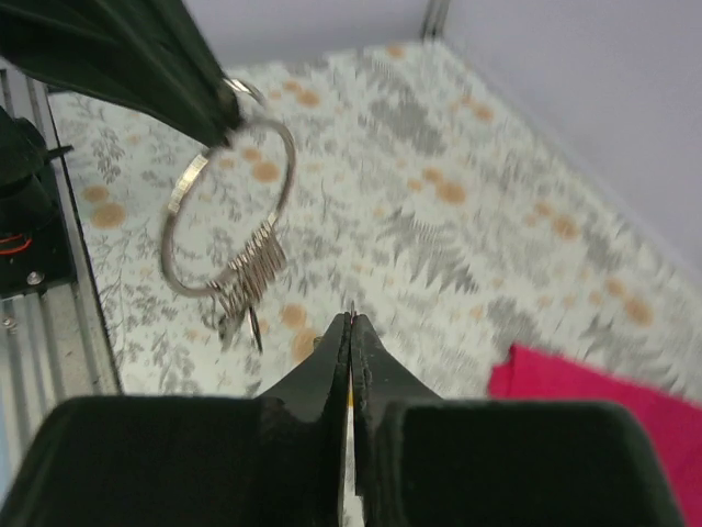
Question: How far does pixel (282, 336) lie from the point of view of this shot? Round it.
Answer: 18 in

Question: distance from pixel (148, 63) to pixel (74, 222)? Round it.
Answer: 18 in

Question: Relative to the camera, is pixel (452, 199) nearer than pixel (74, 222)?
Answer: No

